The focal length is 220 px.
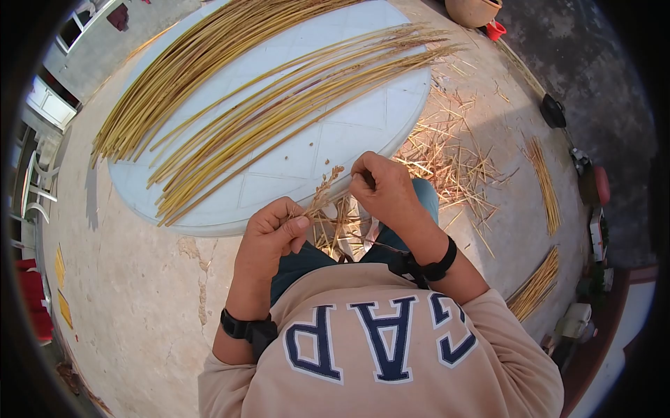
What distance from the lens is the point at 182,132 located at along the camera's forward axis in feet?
0.978

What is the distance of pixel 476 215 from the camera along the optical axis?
104.4 centimetres

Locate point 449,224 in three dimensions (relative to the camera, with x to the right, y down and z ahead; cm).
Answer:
(60.9, 9.7, 103.8)

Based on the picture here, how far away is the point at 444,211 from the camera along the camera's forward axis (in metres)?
1.038

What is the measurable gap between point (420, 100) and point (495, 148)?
50.20 inches

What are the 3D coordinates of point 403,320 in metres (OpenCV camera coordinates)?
(0.074, 0.126, 0.205)

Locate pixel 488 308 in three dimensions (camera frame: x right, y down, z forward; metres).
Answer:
(0.219, 0.148, 0.226)

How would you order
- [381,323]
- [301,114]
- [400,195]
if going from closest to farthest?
[381,323] → [400,195] → [301,114]

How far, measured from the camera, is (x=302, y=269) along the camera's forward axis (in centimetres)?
43.1

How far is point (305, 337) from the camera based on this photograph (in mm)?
193

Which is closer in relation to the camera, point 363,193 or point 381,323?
point 381,323

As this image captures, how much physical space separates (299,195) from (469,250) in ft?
3.593

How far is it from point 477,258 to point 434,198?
0.775m

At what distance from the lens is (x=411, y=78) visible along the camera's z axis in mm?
347

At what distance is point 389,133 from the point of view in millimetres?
320

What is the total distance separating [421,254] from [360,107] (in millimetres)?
247

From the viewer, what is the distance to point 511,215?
1.049 metres

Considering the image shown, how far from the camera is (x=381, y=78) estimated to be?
331 mm

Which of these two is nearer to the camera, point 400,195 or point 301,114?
point 400,195

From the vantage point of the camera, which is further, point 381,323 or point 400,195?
point 400,195

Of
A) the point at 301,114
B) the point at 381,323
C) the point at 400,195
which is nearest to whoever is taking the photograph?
the point at 381,323

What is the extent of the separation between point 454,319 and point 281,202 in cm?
24.5

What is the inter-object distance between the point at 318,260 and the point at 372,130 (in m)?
0.301
